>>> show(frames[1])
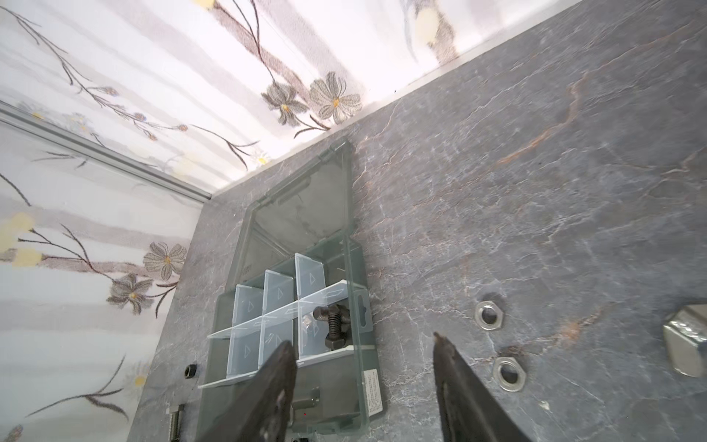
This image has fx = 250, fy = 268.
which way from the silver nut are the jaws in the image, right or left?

Left

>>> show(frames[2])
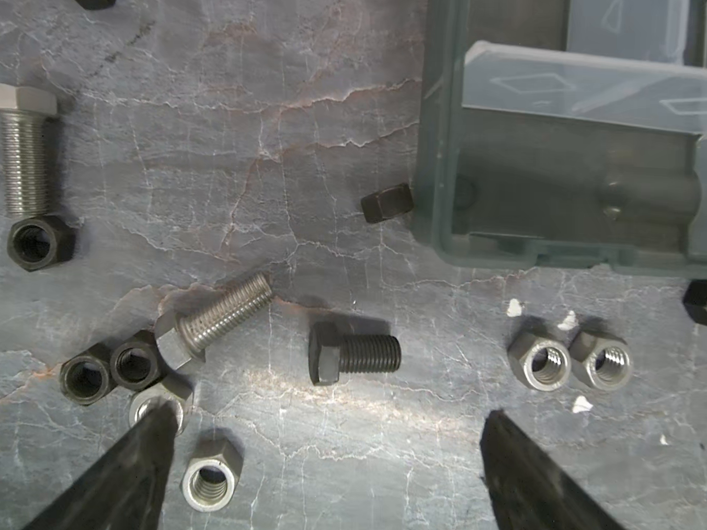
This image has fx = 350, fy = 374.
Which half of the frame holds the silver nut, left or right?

Left

